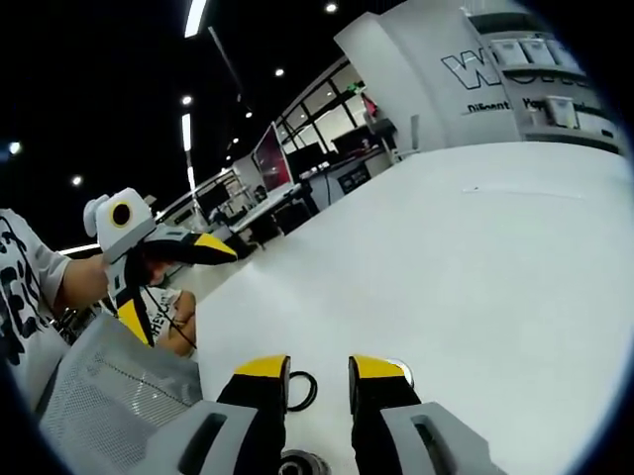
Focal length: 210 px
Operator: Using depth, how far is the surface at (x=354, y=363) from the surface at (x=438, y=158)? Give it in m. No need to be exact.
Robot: That's roughly 0.86 meters.
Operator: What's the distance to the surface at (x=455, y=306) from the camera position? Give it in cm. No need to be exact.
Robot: It's roughly 17 centimeters from the lens.
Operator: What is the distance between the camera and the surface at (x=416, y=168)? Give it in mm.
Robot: The surface at (x=416, y=168) sits about 675 millimeters away.
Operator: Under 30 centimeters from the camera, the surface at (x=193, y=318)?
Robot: no
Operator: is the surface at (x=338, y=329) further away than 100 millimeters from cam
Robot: yes
